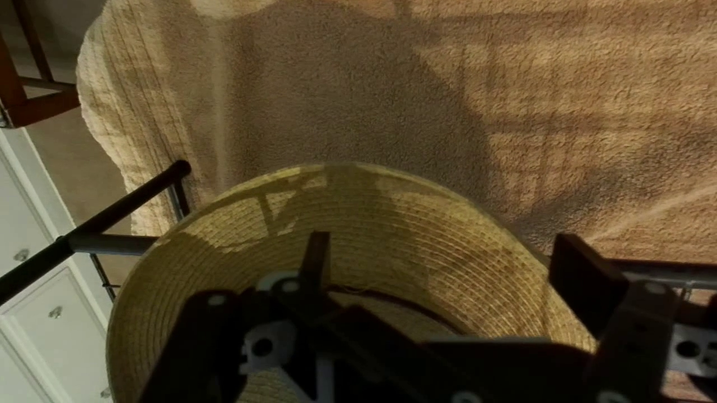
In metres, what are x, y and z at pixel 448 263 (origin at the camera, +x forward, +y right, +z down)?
(0.228, 0.048, 0.034)

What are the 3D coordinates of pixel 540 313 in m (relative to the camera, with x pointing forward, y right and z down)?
(0.238, 0.103, 0.064)

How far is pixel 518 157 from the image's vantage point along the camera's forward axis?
0.347 metres

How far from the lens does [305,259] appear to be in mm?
132

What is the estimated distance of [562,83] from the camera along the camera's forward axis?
1.030 ft

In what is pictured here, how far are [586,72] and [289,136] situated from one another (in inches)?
9.76

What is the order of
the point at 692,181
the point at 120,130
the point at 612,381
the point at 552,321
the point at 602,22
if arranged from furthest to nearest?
the point at 120,130
the point at 692,181
the point at 602,22
the point at 552,321
the point at 612,381

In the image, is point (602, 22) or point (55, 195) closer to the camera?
point (602, 22)

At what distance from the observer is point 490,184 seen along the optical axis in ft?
1.191

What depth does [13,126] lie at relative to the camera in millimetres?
884

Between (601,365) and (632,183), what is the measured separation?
0.312 meters

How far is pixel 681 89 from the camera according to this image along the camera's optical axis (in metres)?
0.300

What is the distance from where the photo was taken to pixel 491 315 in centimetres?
22.8

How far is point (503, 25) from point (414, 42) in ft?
0.217

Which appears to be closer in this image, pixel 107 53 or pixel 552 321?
pixel 552 321

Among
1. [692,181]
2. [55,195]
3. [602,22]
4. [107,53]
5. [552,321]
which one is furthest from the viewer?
[55,195]

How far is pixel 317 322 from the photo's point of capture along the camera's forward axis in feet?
0.310

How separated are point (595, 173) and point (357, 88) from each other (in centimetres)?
21.0

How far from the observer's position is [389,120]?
353mm

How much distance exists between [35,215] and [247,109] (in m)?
1.525

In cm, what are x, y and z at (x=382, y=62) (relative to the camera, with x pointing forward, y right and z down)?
(33.3, 1.7, -11.4)

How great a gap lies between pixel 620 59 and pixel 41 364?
1.895 m

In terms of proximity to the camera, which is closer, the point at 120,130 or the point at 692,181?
the point at 692,181
